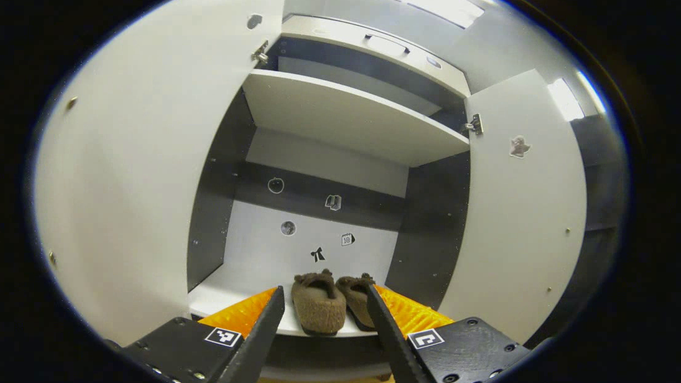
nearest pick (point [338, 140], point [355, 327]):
Point [355, 327].
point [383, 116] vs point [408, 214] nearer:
Point [383, 116].
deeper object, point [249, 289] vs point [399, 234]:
Point [399, 234].
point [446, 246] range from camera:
36 cm.
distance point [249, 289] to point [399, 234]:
45 cm.
